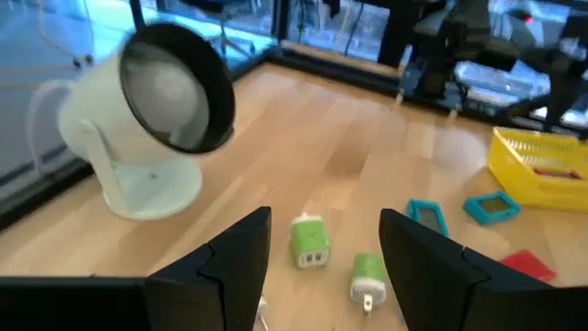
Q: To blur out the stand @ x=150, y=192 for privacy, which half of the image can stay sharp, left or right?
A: right
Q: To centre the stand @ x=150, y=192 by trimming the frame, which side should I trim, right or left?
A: right
